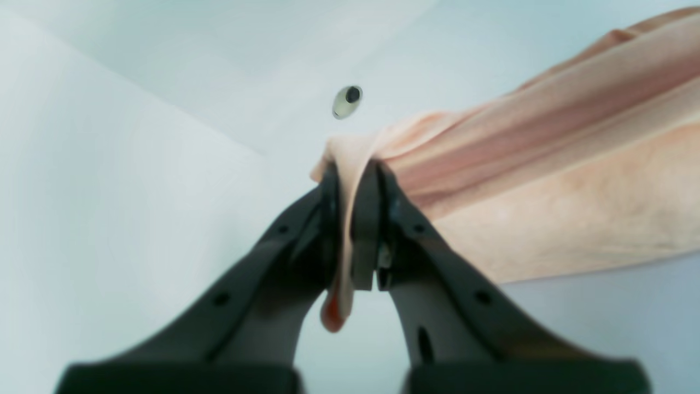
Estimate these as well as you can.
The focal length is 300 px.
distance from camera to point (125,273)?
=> Approximately 46.7 cm.
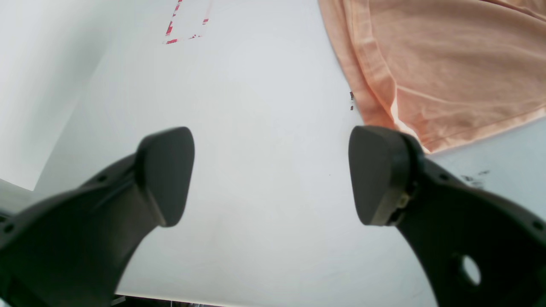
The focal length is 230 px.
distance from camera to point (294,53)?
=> Approximately 29.5 cm.
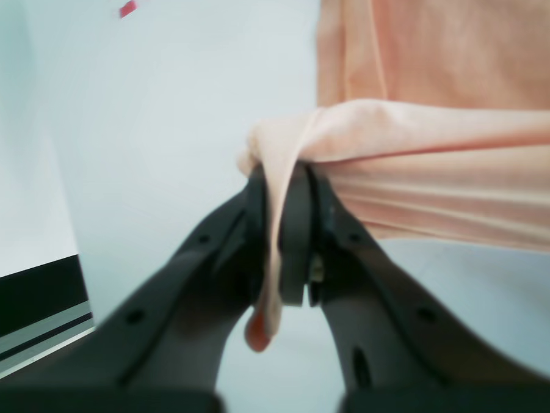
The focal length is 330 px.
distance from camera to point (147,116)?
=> Approximately 29.0 cm.
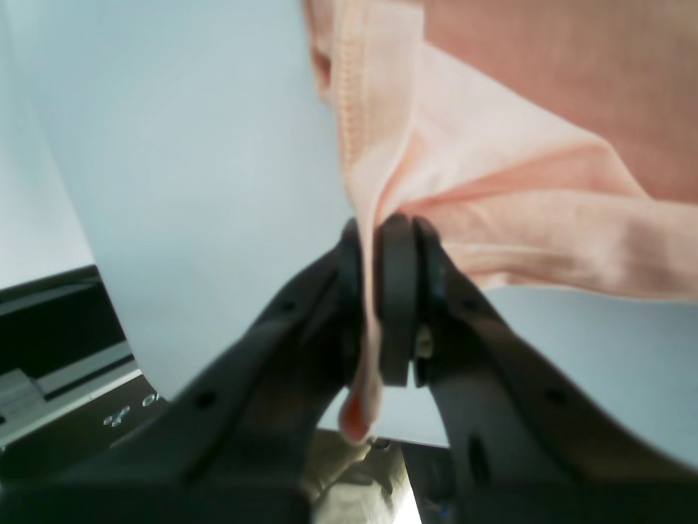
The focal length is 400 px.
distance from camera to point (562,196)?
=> Approximately 12.7 cm.
